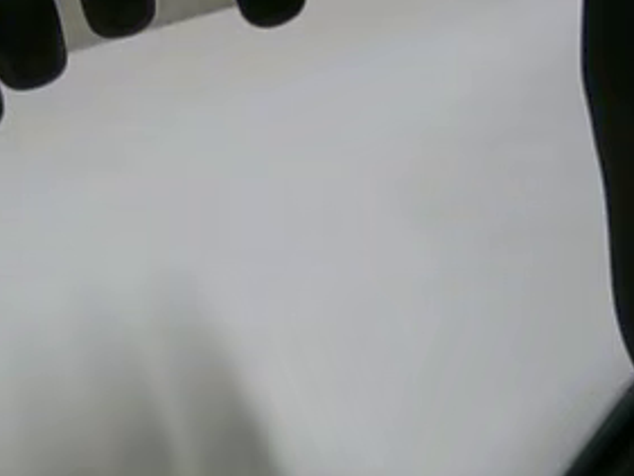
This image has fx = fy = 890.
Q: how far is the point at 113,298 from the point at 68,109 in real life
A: 236 mm
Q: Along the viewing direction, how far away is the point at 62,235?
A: 378 mm
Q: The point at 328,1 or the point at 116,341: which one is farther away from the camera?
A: the point at 328,1
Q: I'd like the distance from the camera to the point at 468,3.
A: 570 mm
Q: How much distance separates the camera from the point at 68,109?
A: 527 mm
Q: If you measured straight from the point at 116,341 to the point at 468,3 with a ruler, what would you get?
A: 364 mm
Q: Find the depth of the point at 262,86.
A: 503 mm
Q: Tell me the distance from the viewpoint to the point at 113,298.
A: 326 mm
